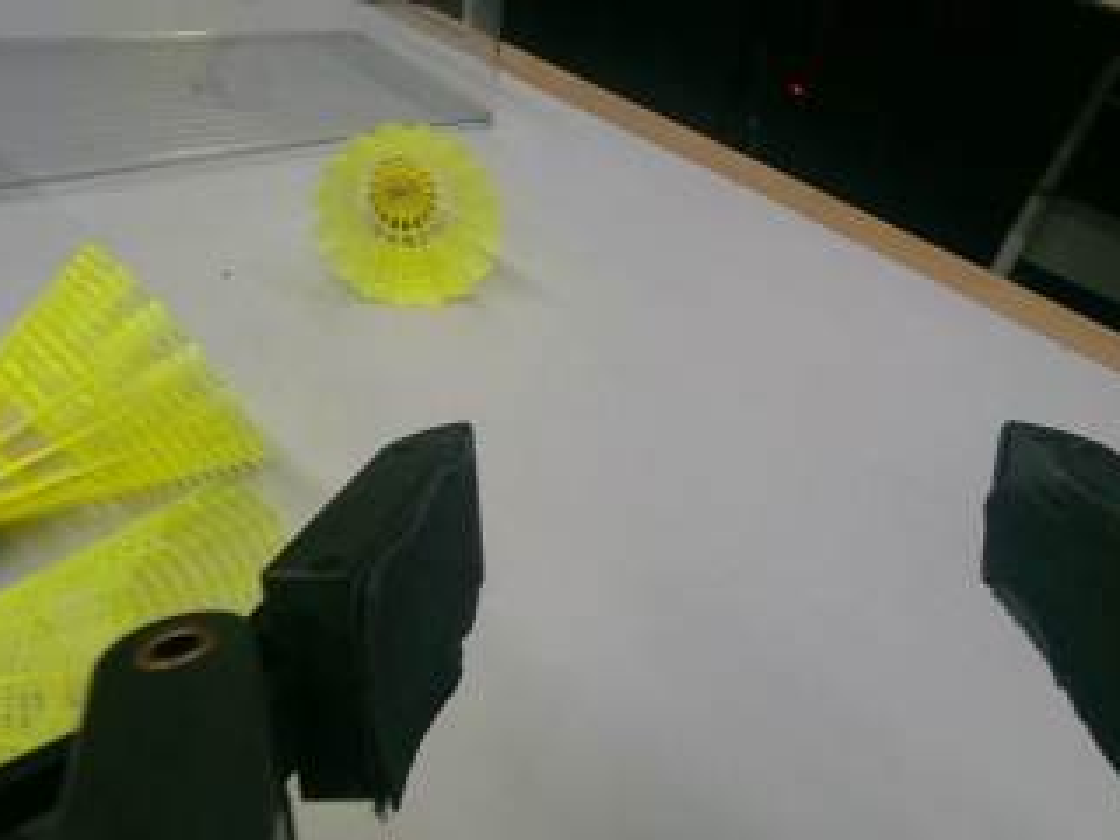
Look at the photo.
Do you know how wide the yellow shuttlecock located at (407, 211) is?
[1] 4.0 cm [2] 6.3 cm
[2]
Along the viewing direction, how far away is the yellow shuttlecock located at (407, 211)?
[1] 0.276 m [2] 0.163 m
[1]
